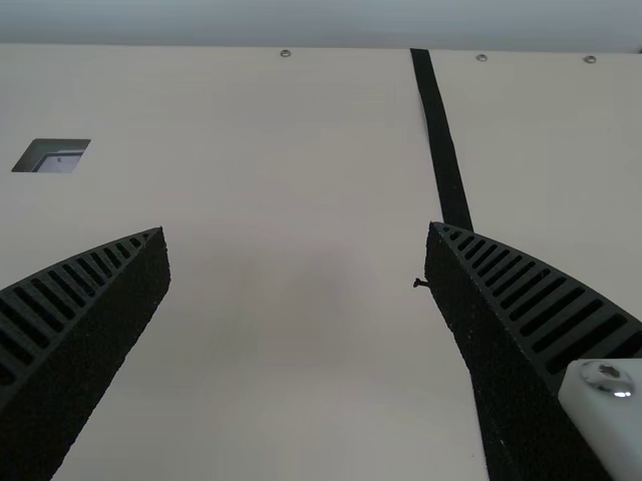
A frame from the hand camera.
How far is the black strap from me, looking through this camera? 355 mm.
